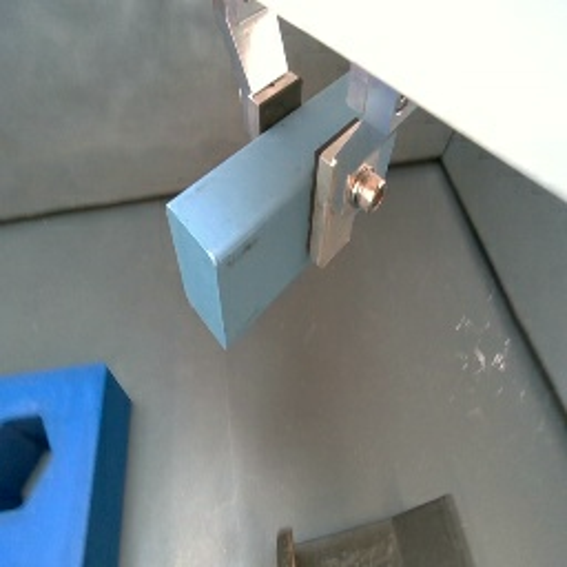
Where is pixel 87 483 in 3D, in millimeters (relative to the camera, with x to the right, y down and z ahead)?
(-105, 82, 190)

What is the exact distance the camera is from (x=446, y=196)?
0.362m

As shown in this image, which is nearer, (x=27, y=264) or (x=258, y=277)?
(x=258, y=277)

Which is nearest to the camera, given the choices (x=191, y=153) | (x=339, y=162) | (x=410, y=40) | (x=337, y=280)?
(x=410, y=40)

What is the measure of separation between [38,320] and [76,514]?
0.160m

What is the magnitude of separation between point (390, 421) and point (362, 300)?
0.082 meters

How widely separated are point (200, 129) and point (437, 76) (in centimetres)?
30.4

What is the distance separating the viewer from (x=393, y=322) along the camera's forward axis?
295mm

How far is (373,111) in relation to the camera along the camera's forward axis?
0.342 ft

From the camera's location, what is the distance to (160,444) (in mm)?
249

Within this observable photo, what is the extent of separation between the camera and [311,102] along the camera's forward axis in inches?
5.79

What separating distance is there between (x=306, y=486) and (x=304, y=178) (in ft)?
0.575

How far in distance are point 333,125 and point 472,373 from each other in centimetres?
21.7

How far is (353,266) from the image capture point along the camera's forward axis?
32.0cm

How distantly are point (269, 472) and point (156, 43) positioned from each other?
0.981ft

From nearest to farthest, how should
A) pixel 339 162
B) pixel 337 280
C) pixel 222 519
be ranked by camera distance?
pixel 339 162, pixel 222 519, pixel 337 280

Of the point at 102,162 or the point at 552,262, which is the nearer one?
the point at 552,262

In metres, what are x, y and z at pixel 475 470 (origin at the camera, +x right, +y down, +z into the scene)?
(0.141, 0.099, 0.244)

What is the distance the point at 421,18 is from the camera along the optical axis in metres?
0.065

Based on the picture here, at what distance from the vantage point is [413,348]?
28.5 centimetres

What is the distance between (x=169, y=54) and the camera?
323 millimetres

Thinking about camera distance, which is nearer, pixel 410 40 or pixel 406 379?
pixel 410 40

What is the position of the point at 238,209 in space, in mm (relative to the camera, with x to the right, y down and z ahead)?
(-13, -19, 115)
